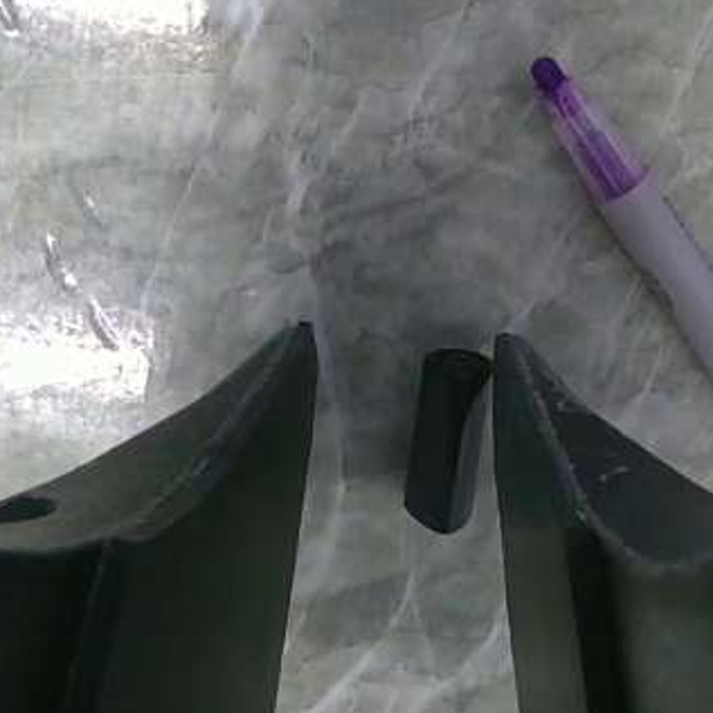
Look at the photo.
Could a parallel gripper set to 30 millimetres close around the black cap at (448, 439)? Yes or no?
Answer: Yes
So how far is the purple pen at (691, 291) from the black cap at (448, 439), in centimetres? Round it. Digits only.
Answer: 5
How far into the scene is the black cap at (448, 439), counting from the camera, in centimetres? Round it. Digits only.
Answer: 15
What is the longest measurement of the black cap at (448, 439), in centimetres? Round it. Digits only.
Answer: 3
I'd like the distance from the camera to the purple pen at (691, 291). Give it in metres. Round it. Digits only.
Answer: 0.15
